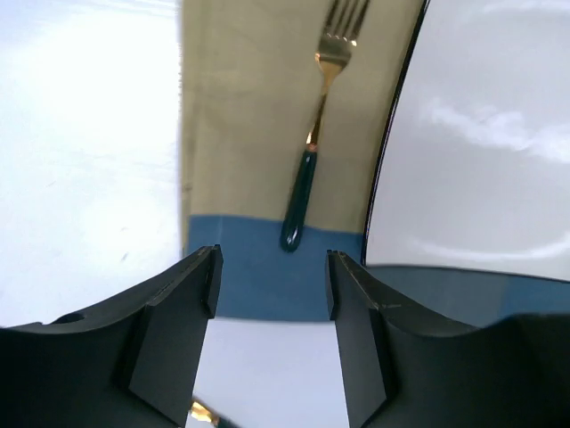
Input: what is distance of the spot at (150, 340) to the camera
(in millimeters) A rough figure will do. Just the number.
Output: 81
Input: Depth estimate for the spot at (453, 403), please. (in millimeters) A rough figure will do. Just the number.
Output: 48
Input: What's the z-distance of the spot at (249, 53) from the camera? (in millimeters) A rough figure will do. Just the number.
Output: 227
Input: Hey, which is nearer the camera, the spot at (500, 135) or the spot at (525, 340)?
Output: spot at (525, 340)
